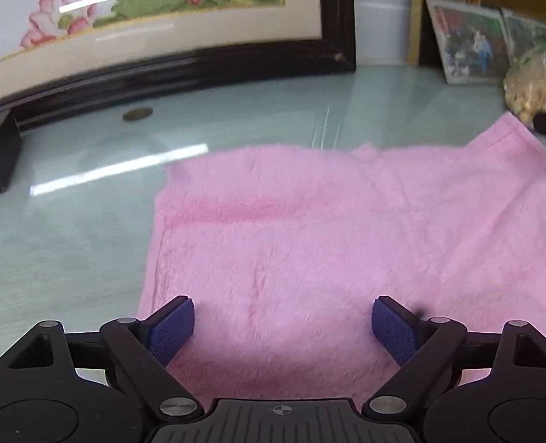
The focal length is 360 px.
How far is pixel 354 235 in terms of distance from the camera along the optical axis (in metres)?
0.202

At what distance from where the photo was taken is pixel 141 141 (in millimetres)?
311

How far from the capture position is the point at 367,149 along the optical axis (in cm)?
27.3

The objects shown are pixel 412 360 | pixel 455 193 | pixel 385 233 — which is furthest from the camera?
pixel 455 193

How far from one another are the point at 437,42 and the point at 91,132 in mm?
467

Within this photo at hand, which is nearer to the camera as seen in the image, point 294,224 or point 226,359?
point 226,359

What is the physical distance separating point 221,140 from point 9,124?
23.3 cm

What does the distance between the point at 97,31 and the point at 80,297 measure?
0.307 metres

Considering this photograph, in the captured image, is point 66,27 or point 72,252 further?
point 66,27

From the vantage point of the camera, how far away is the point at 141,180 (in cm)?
26.5

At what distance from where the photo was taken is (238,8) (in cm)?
35.8

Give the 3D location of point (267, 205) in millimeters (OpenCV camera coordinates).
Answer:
(-4, -10, 221)

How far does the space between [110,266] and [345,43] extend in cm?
37.9

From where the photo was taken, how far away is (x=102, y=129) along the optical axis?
13.08 inches

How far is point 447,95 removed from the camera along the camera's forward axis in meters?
0.408

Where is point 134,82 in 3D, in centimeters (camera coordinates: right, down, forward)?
(-15.8, -15.8, 36.1)

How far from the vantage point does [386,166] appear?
0.828 ft

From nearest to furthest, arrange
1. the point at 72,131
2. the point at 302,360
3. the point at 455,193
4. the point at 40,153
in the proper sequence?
the point at 302,360, the point at 455,193, the point at 40,153, the point at 72,131

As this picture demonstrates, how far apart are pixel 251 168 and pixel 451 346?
17.9 centimetres

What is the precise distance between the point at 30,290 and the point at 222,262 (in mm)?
128

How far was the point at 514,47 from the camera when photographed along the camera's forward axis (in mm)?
466

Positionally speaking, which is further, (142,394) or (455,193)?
(455,193)

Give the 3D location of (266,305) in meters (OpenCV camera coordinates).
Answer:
(-0.003, 0.041, 0.168)
